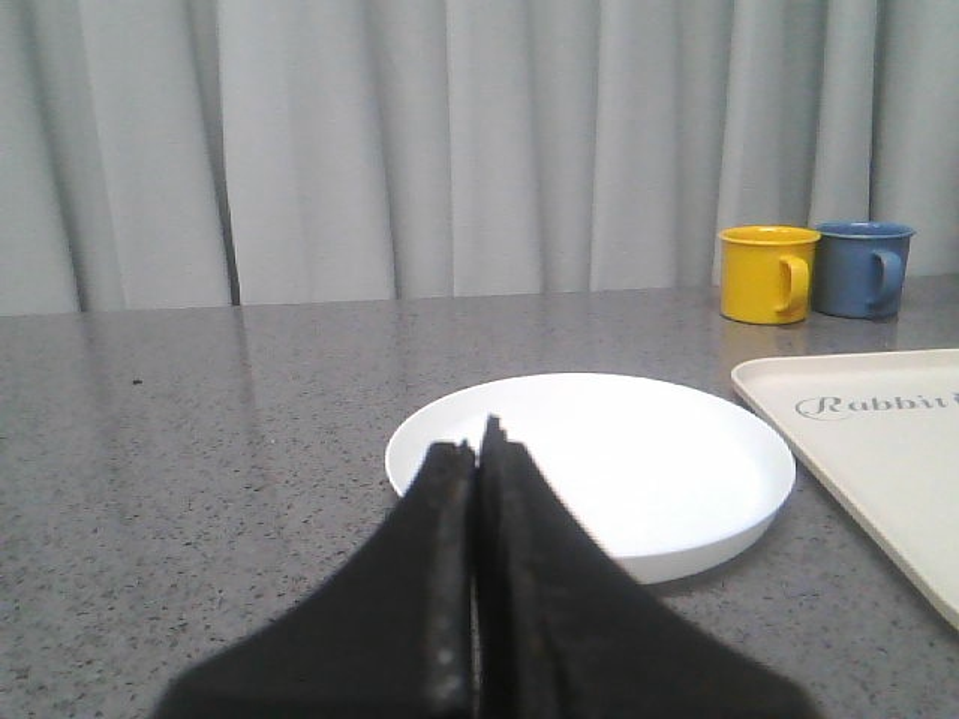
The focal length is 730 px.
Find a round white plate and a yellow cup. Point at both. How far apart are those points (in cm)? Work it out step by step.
Round white plate: at (675, 478), depth ~ 35.4 cm
Yellow cup: at (767, 258), depth ~ 56.7 cm
Difference in the image plane ~ 17.9 cm
Depth difference = 56.7 - 35.4 = 21.3 cm
Total distance = sqrt(difference in the image plane**2 + depth difference**2) = sqrt(17.9**2 + 21.3**2) = 27.8 cm
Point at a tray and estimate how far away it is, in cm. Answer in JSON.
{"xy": [871, 420], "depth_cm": 40.2}
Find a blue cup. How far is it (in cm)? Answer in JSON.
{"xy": [860, 255], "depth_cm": 57.5}
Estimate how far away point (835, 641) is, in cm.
24.3
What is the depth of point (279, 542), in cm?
31.5
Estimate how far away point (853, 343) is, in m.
0.534
